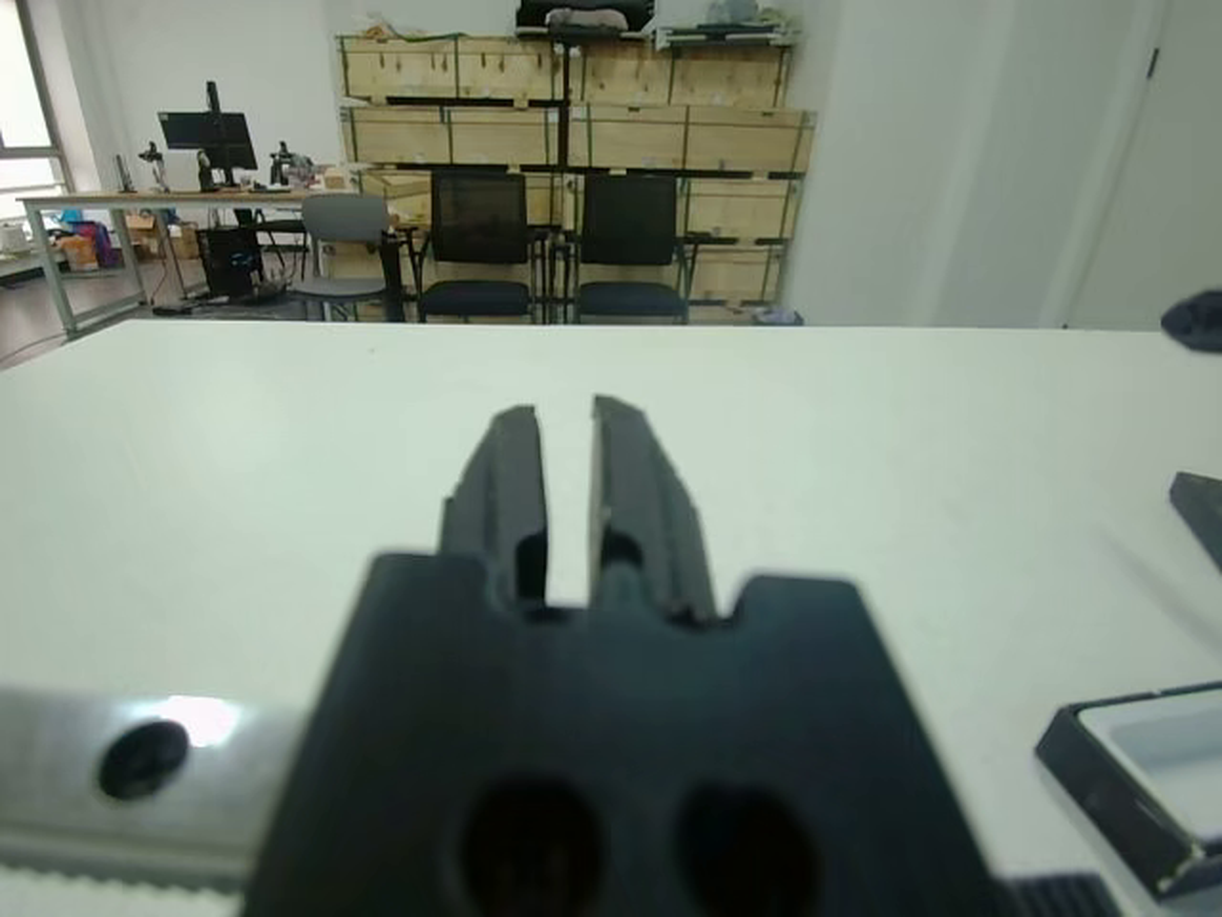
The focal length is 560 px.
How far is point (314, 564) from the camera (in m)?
0.266
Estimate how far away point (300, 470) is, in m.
0.340
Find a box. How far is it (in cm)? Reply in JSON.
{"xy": [1148, 803], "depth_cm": 14.6}
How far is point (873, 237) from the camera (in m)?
2.568
